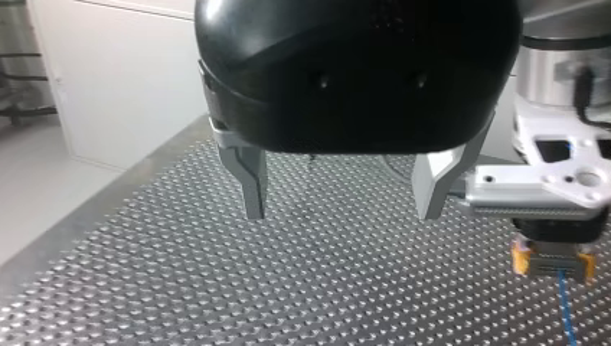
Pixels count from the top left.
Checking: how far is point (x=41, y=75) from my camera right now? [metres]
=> 1.974 m
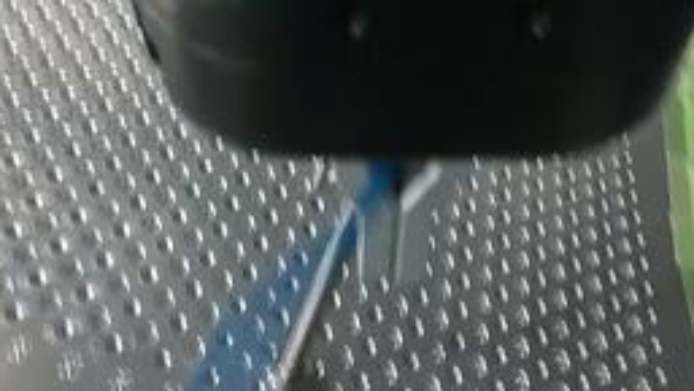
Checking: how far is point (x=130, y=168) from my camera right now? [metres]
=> 0.396 m
